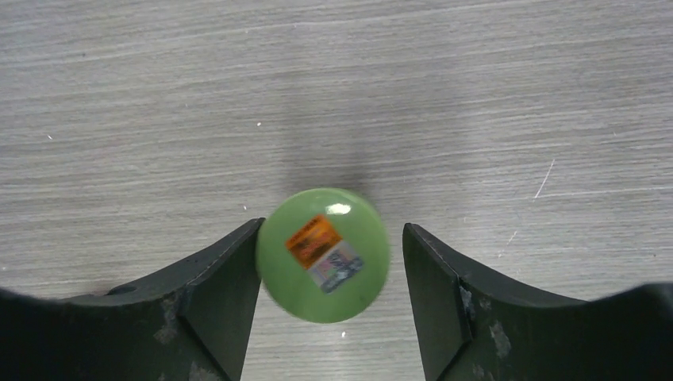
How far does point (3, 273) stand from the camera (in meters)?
0.248

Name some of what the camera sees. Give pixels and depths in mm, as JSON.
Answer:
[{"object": "green-capped bottle", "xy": [323, 254], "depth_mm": 127}]

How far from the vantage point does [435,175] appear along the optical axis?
0.226 meters

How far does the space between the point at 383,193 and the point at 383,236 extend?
3.93 inches

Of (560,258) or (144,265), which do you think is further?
(144,265)

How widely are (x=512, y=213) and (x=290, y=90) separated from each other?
0.553ft

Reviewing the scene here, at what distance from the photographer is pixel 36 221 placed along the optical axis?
0.246 m

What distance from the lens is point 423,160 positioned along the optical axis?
0.227 m

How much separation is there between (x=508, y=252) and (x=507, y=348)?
182 mm

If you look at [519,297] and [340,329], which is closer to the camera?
[519,297]

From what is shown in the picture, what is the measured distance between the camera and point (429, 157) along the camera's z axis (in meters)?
0.226

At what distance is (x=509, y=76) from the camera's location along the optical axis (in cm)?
22.3

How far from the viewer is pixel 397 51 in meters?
0.228

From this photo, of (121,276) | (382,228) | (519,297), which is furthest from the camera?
(121,276)

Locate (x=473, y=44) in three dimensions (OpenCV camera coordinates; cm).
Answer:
(8.9, -9.7, 22.5)

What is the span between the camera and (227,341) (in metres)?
0.104

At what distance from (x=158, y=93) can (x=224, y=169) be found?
0.238 feet

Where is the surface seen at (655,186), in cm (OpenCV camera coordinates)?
(20.2, -0.3, 21.6)
